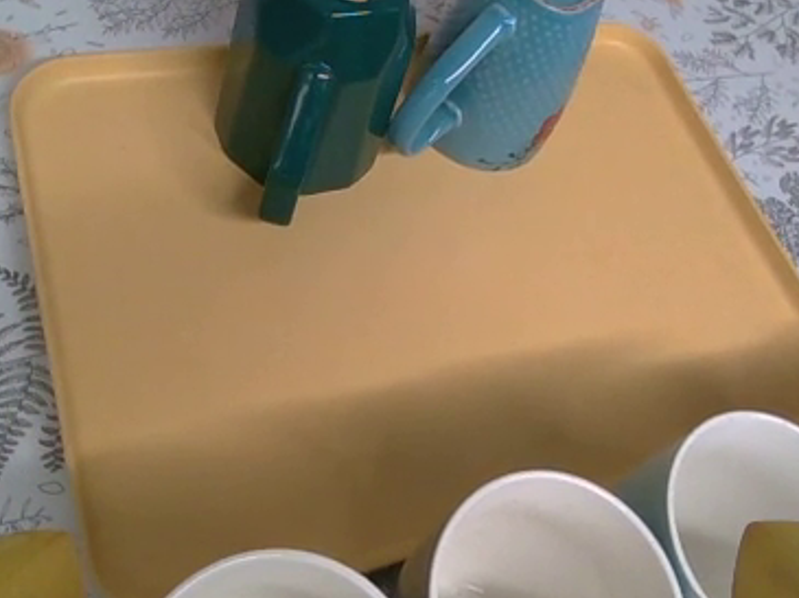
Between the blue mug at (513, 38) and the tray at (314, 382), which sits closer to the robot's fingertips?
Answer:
tray
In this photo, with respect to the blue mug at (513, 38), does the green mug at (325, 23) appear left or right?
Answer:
left
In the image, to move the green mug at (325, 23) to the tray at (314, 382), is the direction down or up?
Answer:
down
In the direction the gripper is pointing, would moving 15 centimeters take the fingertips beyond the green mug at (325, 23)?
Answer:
No.
